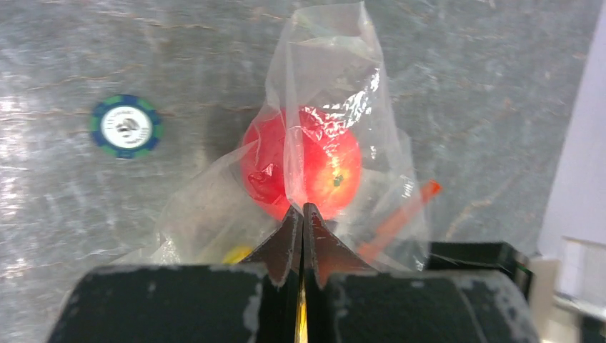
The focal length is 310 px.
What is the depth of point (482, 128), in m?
0.421
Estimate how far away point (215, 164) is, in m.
0.225
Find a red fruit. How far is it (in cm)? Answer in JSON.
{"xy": [331, 156], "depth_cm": 14.6}
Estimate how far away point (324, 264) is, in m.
0.081
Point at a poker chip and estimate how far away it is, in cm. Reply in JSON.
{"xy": [127, 130], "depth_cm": 19.4}
